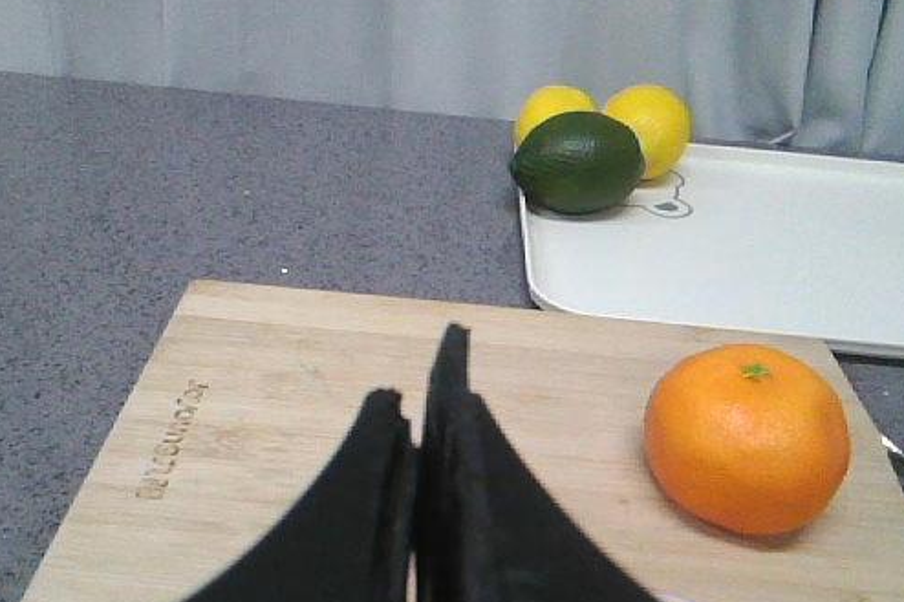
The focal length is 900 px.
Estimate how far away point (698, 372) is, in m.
0.346
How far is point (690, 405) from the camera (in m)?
0.336
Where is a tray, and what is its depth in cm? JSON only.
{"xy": [860, 255], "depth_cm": 58.8}
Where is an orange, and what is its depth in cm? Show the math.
Location: (747, 438)
Endpoints: (747, 344), (747, 533)
Size in pixels = 533 - 344 = 189 px
Actual size ≈ 7.1 cm
Distance = focal length × actual size / size in pixels = 900 × 7.1 / 189 = 33.8 cm
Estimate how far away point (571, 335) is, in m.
0.448
